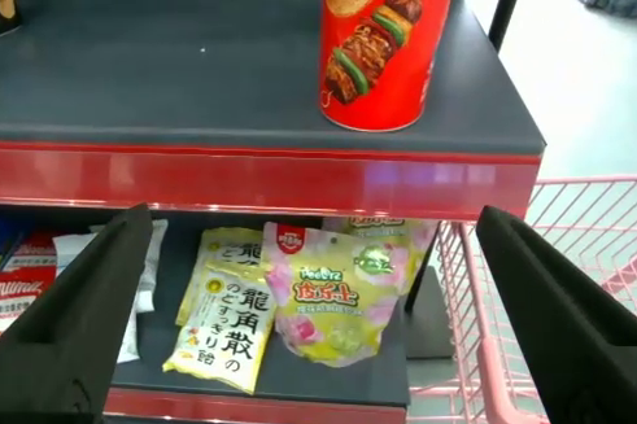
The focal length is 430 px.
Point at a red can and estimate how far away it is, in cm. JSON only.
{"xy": [380, 33], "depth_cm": 20.7}
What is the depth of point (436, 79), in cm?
28.5
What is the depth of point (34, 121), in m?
0.270
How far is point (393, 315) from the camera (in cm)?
64.4
